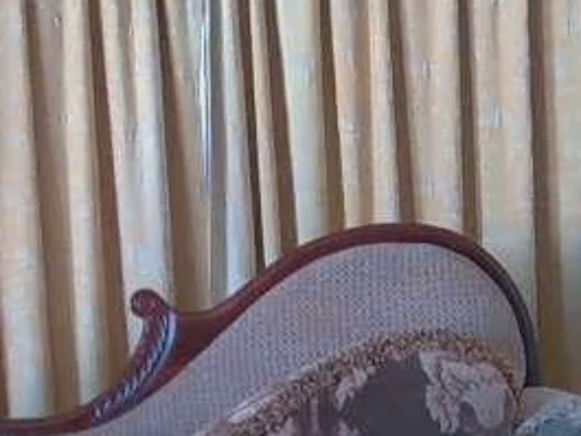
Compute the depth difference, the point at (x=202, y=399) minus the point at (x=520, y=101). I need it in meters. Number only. -0.73
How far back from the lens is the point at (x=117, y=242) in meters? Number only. 2.34
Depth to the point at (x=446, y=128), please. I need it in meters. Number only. 2.47
